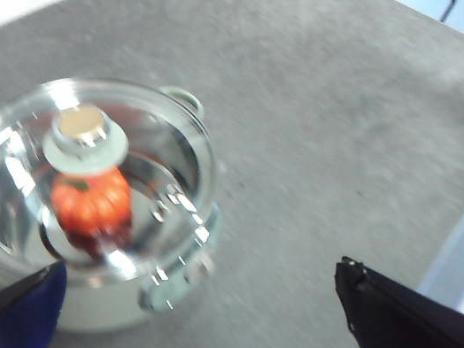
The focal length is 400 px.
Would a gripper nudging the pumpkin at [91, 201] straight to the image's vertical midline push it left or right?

right

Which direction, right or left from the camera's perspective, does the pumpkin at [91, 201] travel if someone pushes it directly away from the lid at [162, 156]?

left

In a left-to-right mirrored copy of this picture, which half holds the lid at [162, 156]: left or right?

right

